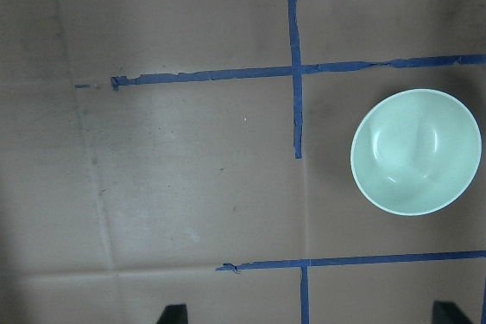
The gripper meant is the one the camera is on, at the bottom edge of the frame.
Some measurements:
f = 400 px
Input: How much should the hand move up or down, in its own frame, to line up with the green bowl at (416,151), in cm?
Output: up 4.8 centimeters
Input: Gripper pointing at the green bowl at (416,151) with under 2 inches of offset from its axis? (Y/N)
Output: N
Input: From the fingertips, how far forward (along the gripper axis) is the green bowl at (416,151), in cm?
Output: 31.1 centimeters
